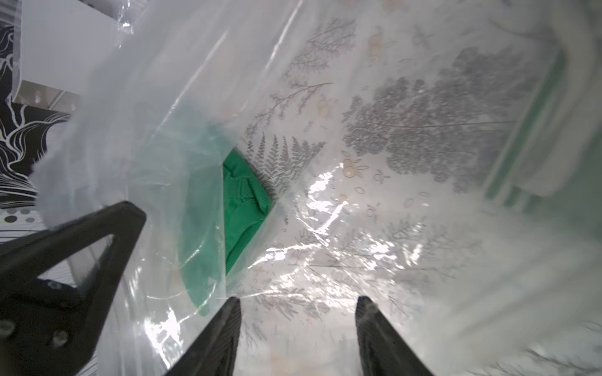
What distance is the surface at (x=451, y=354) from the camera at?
14.9 cm
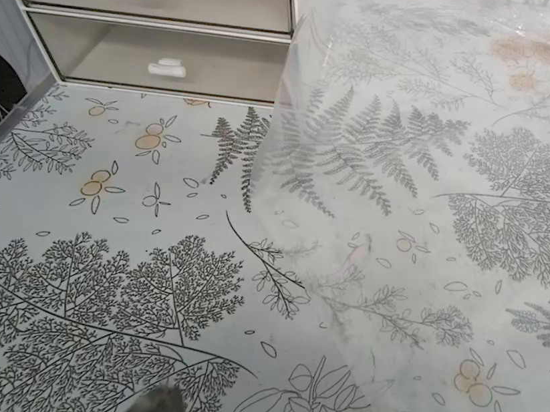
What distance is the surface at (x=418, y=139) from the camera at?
26.3 cm
